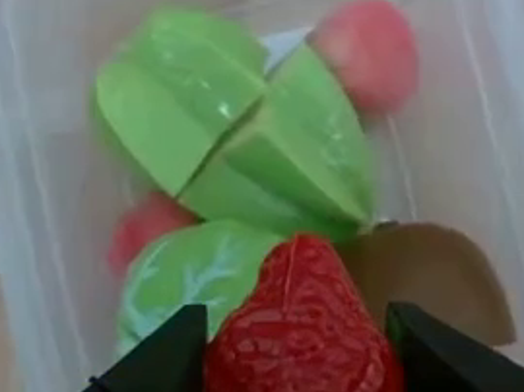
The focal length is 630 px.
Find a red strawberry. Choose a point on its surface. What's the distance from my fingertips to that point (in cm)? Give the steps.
Where the fingertips would meet: at (295, 330), depth ≈ 10.9 cm
Red strawberry: at (303, 385), depth ≈ 8.4 cm
Ahead = object depth - fingertip depth = 8.4 - 10.9 = -2.5 cm
Right of the fingertips ≈ -0.1 cm
Down from the fingertips ≈ 0.3 cm
Distance = √(ahead² + right² + down²) = √((-2.5)² + (-0.1)² + 0.3²) = 2.5 cm
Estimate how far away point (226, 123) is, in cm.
14.6
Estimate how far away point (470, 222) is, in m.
0.185
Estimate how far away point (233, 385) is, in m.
0.086
